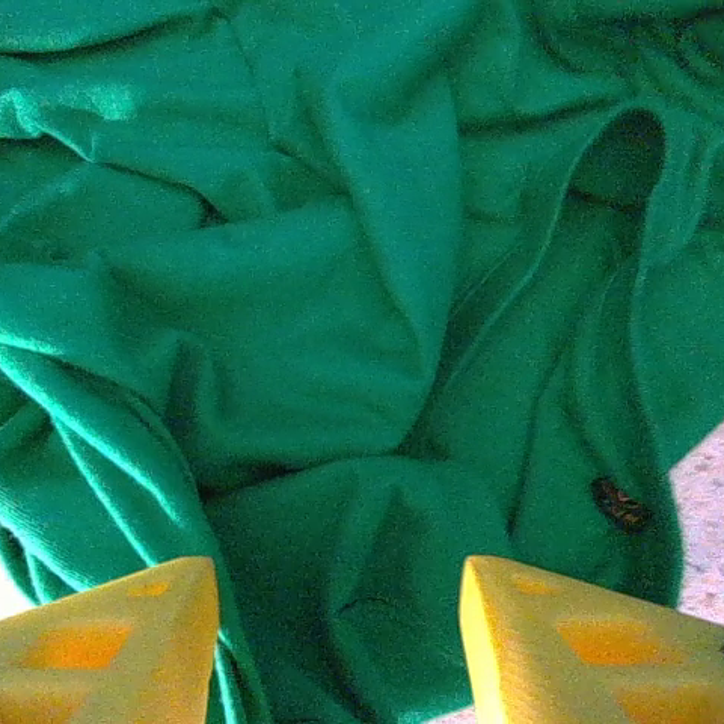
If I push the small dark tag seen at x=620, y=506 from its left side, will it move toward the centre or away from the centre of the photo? Away from the centre
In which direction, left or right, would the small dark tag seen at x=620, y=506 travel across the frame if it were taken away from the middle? Right
